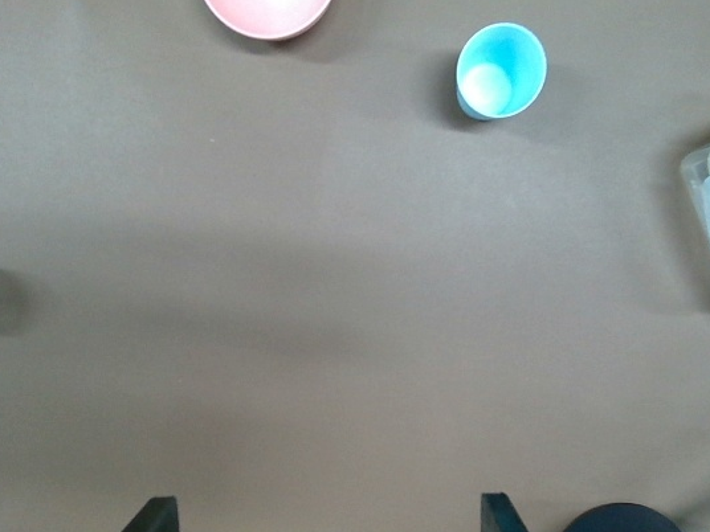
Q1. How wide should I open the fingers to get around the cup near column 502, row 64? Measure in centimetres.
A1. 8.2

